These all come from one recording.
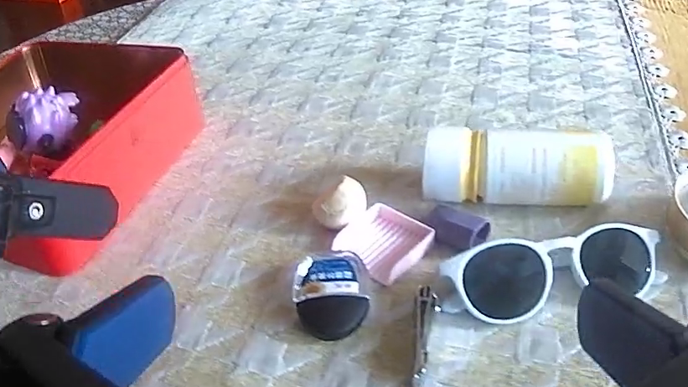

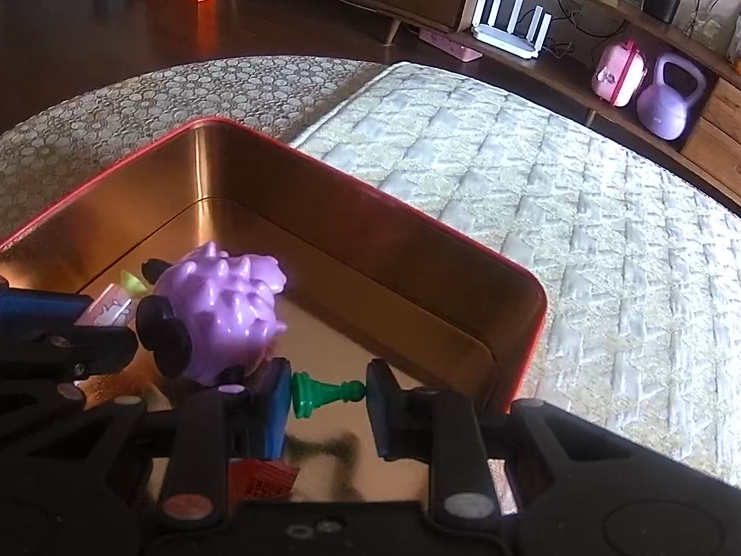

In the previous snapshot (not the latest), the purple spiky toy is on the left.
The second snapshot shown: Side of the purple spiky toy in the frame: left.
